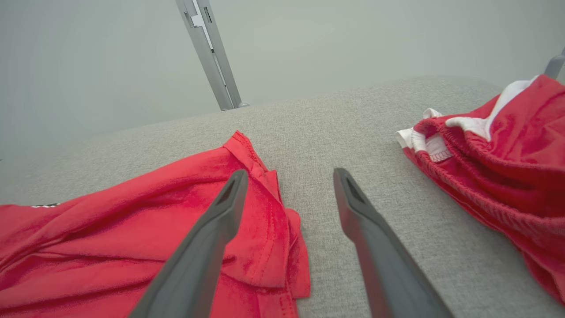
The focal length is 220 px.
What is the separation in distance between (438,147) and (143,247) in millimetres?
239

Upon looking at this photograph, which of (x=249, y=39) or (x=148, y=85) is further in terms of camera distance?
(x=148, y=85)

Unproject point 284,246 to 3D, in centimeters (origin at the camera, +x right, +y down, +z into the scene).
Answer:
(0.2, 5.3, 13.0)

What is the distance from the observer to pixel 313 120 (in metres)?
0.277

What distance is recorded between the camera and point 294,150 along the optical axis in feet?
0.763

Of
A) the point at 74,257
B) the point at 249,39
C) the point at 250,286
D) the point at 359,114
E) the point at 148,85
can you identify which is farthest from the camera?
the point at 148,85

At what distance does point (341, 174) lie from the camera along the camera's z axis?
0.097m

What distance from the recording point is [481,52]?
1.901ft

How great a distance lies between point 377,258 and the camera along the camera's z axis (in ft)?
0.209

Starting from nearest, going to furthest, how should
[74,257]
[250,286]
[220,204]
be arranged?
[220,204] < [250,286] < [74,257]

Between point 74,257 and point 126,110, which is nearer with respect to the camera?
point 74,257

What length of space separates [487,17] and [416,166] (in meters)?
0.648

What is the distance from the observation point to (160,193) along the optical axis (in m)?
0.173

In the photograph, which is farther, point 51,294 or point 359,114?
point 359,114

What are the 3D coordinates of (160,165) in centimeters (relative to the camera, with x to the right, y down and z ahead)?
(-14.4, 1.0, 25.7)

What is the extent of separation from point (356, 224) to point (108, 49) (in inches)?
30.66

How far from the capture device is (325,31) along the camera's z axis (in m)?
0.559

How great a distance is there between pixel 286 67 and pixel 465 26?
1.562 feet

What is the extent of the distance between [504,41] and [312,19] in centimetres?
53.2

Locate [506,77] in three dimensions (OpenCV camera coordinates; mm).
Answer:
(679, -240, 621)

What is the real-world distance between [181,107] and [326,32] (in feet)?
1.575

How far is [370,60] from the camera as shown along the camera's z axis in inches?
23.69

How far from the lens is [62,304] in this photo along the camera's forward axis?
13.6cm
